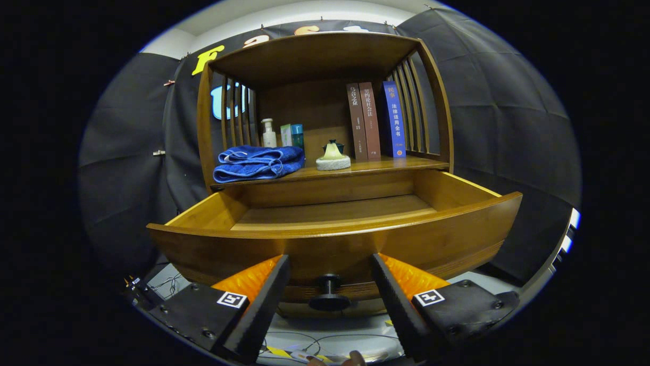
### Between point (x=400, y=236) and the wooden cabinet near (x=316, y=59), what's the distance?
Somewhere around 21.5 in.

### For this image, determine the depth of the wooden cabinet near (x=316, y=59).
Depth: 15.3 in.

### Is the camera more than 3 in away from point (x=310, y=273)? Write 1 for yes and 0 for no.
1

### Say which is nearer to the lens: point (x=285, y=271) or point (x=355, y=185).
point (x=285, y=271)

### Could you estimate how far point (x=213, y=101) is from the camera?
Its depth is about 33.6 in.

### Find the depth of point (x=200, y=120).
It's roughly 11.4 in from the lens.

### For the log: distance between point (x=310, y=273) and point (x=213, y=101)?
Close to 49.4 in.

